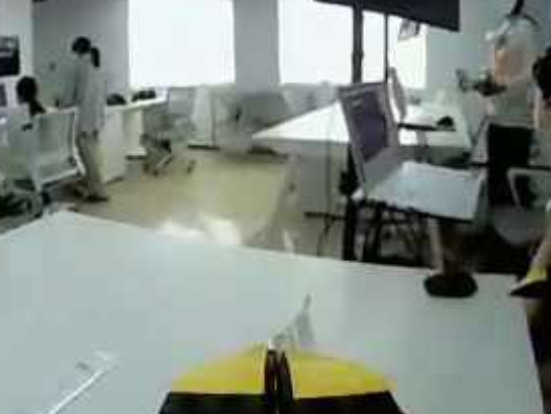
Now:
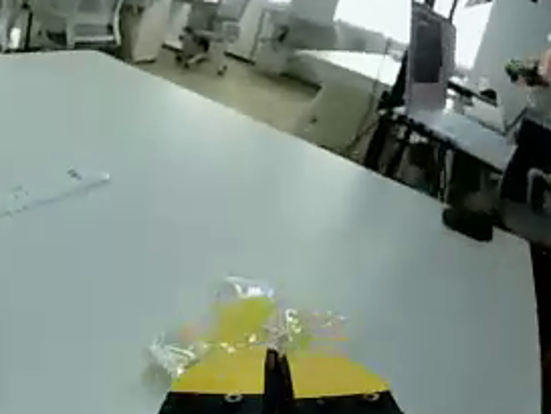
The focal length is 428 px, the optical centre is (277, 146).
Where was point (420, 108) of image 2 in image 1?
[378, 181]
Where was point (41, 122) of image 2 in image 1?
[39, 315]
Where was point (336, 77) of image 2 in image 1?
[296, 150]
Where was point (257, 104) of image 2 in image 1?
[233, 189]
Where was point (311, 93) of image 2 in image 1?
[282, 162]
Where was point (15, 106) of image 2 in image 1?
[10, 302]
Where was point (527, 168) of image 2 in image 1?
[506, 169]
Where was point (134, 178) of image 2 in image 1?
[138, 353]
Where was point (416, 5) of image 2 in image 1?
[345, 89]
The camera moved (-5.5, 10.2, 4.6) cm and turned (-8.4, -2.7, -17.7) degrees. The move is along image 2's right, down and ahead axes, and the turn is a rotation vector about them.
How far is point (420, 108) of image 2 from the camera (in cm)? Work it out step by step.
In image 1: (378, 181)
Lens distortion: too large to triangulate
Depth ≈ 93.3 cm
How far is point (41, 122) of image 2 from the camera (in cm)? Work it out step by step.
In image 1: (39, 315)
Lens distortion: too large to triangulate
Depth ≈ 60.8 cm
